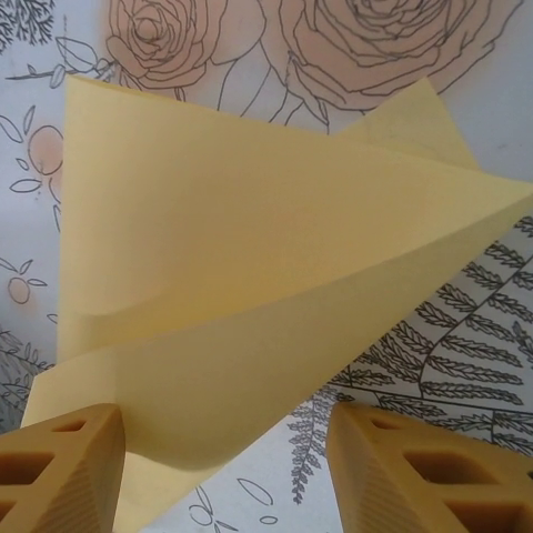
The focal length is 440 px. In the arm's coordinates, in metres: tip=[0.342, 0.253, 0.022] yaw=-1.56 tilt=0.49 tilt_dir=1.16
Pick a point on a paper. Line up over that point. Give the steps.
Paper: pixel (240, 254)
Spot straight below the gripper: (228, 425)
Offset right in the image: about 0.002 m
Offset up in the image: about 0.038 m
Image right, in the arm's axes = (cos(yaw), sin(yaw)) = (cos(-1.56), sin(-1.56)) = (0.011, -1.000)
Image up, in the arm's axes = (-sin(yaw), cos(yaw)) = (1.000, 0.011)
Move = offset right * image right + offset up * image up = 0.002 * (0.011, -1.000) + 0.038 * (1.000, 0.011) = (0.038, -0.002) m
Goal = tip + move = (0.342, 0.253) + (0.038, -0.002) = (0.380, 0.251) m
Distance to move = sqrt(0.038^2 + (-0.002)^2) = 0.038 m
Lined up to begin with (within 0.02 m)? 0.038 >= 0.02, so no
